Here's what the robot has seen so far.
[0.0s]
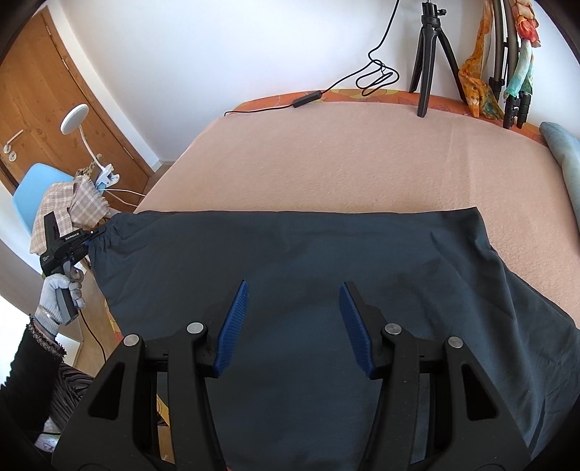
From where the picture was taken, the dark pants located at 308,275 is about 19 cm away.
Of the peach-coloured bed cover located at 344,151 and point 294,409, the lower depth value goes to point 294,409.
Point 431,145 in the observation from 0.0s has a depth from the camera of 24 cm.
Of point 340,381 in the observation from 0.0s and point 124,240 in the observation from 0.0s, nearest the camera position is point 340,381 in the observation from 0.0s.
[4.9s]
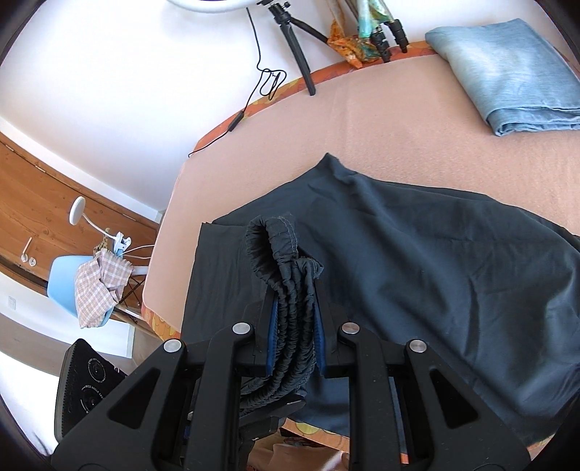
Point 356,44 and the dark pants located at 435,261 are 40 cm apart.
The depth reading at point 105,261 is 66 cm.
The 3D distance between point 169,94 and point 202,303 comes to 62 cm.
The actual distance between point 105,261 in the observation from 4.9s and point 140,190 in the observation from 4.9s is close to 79 cm.
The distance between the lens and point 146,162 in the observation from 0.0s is 134 cm.
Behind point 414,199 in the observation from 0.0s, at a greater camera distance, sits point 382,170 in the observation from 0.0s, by 4 cm.
